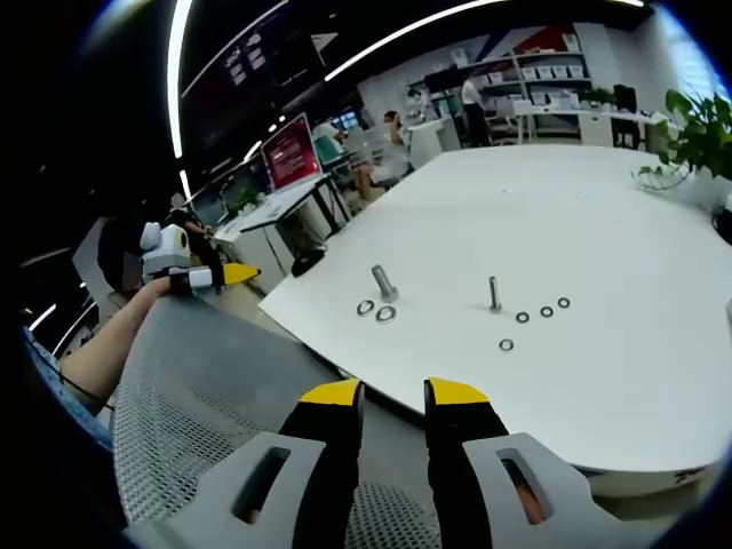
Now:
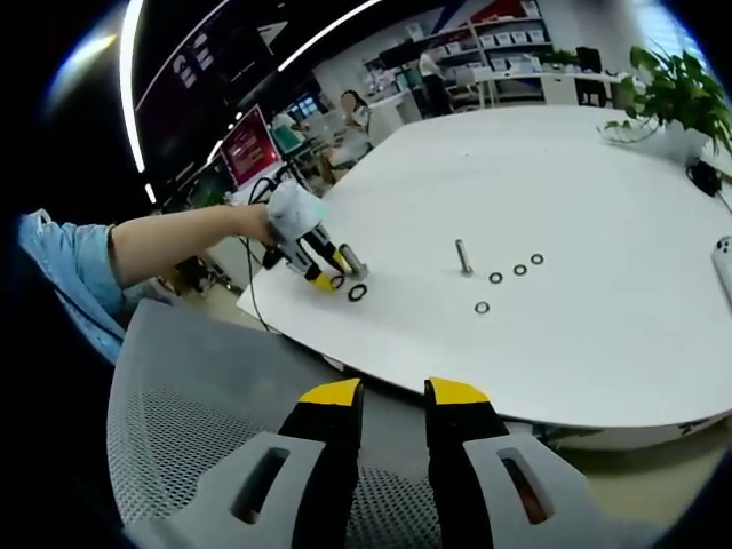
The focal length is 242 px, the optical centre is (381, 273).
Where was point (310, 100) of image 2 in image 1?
[352, 114]
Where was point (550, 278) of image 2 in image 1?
[574, 323]
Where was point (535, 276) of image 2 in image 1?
[560, 319]
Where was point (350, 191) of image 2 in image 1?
[386, 214]
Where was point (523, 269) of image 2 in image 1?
[549, 311]
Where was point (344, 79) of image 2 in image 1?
[388, 98]
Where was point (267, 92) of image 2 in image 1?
[312, 100]
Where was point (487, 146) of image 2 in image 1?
[524, 184]
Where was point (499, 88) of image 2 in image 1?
[537, 123]
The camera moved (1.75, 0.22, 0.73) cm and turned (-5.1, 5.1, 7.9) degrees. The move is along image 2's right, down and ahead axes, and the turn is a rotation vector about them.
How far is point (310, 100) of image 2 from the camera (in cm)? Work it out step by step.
Same point in image 1: (352, 114)
Lens distortion: too large to triangulate
Depth by eye: about 399.1 cm
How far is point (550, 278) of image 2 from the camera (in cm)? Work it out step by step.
Same point in image 1: (574, 323)
Lens distortion: too large to triangulate
Depth by eye: about 26.2 cm
